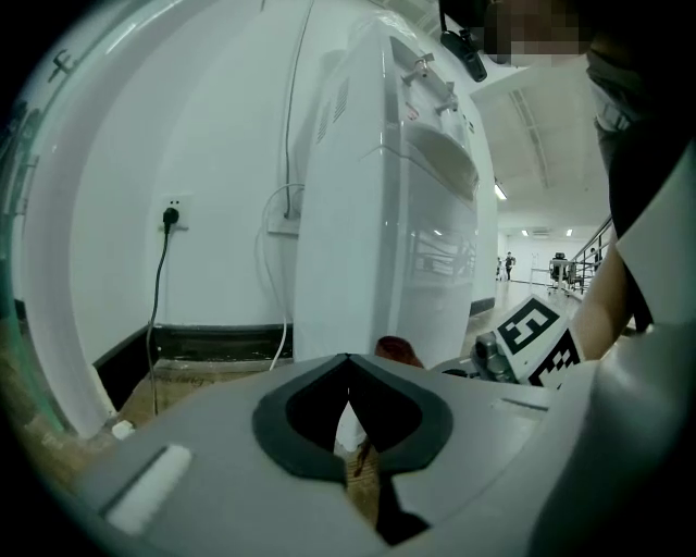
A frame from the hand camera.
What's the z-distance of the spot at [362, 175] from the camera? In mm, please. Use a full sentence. Along the camera's viewing axis, the spot at [362, 175] is 171 millimeters out.
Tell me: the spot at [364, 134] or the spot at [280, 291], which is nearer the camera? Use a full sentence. Between the spot at [364, 134] and the spot at [280, 291], the one that comes first in depth is the spot at [364, 134].
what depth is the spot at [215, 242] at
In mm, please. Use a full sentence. By my estimate, the spot at [215, 242] is 324 millimeters from the camera.
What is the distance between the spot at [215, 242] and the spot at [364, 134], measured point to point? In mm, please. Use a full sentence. From the spot at [215, 242] to the spot at [364, 134] it is 377 millimeters.
